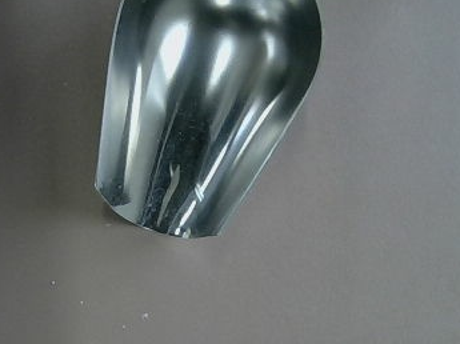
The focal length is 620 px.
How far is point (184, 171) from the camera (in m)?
0.311
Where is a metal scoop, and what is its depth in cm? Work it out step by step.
Location: (216, 48)
Edge pixels: (110, 66), (304, 92)
Span in the image = √((304 − 110)² + (92 − 66)²) = 196 px
True span ≈ 9.3 cm
Depth = focal length × true span / span in the image = 620 × 9.3 / 196 = 29.4 cm
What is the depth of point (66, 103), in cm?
32.6
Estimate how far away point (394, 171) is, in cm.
33.2
